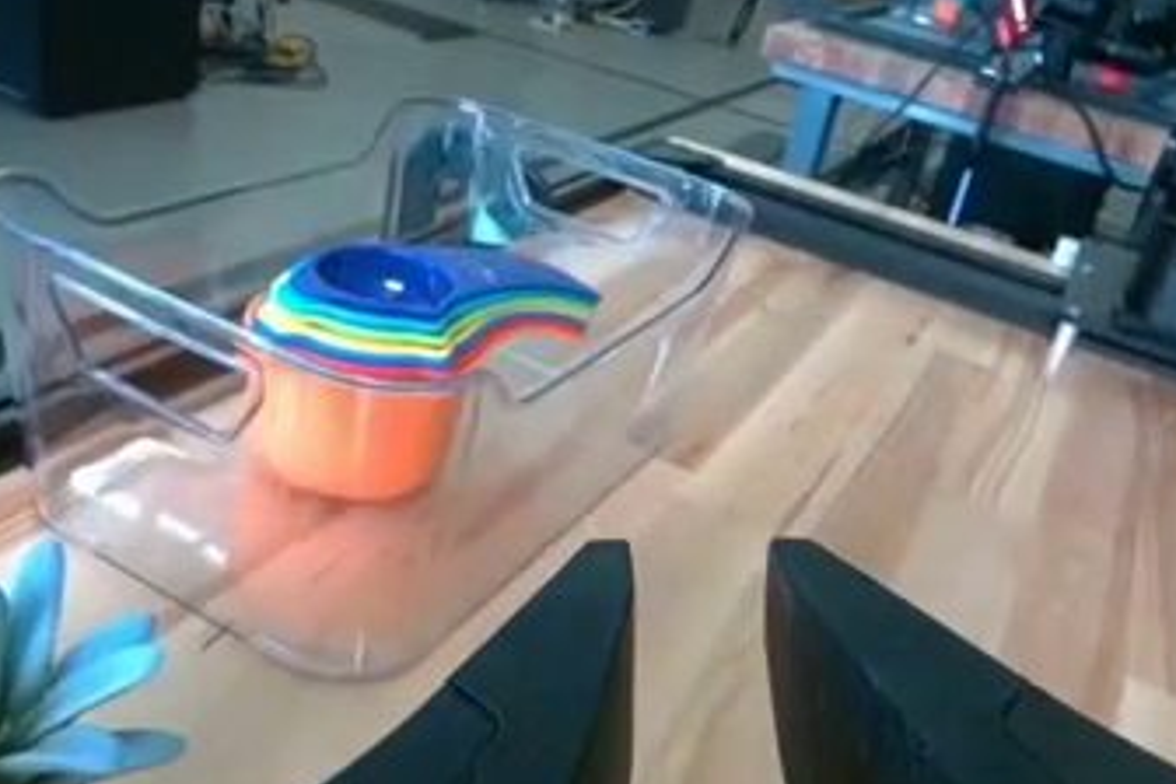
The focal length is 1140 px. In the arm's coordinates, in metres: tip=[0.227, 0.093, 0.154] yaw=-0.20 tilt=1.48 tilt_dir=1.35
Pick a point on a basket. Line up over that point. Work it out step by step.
Basket: pixel (78, 253)
Spot straight below the gripper: below the picture
Gap right in the picture ≈ -0.142 m
Gap up in the picture ≈ 0.195 m
Picture right, in the arm's axes = (cos(yaw), sin(yaw)) = (cos(-0.20), sin(-0.20)) = (0.980, -0.199)
Picture up, in the arm's axes = (-sin(yaw), cos(yaw)) = (0.199, 0.980)
Move = gap right · picture right + gap up · picture up = -0.142 · (0.980, -0.199) + 0.195 · (0.199, 0.980) = (-0.100, 0.219) m
Target = tip + move = (0.227, 0.093) + (-0.100, 0.219) = (0.127, 0.312) m
Length of the move = √((-0.100)² + 0.219²) = 0.241 m
Lined up before moving (within 0.02 m)? 0.241 ≥ 0.02, so no
